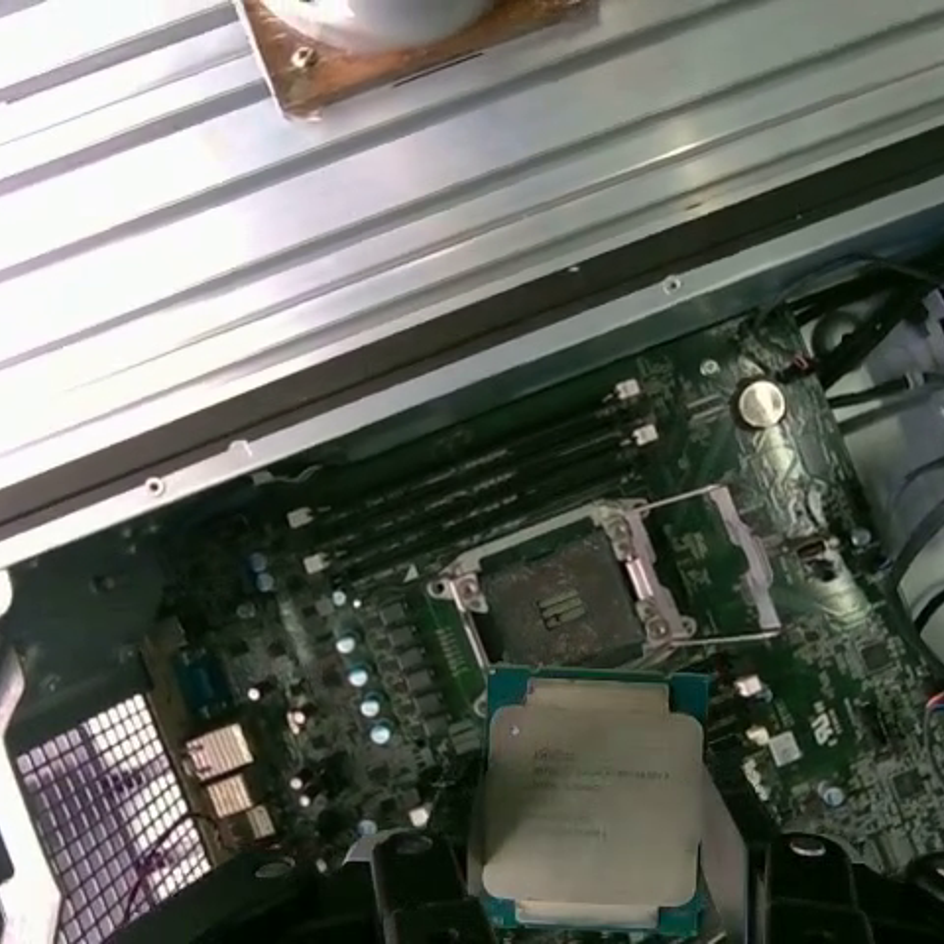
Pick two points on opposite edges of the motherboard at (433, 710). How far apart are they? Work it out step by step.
Real size ≈ 29.9 cm
Endpoints: (194, 783), (875, 578)
Size in pixels = √((875 − 194)² + (783 − 578)²) = 711 px
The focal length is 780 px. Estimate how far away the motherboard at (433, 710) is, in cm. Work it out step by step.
Distance from the camera = focal length × real size ÷ size in pixels = 780 × 29.9 ÷ 711 = 32.8 cm
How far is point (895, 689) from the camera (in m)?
0.345
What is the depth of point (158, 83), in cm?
36.5
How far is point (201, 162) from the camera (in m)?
0.365
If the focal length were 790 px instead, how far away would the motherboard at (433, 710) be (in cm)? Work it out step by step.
Distance from the camera = focal length × real size ÷ size in pixels = 790 × 29.9 ÷ 711 = 33.2 cm
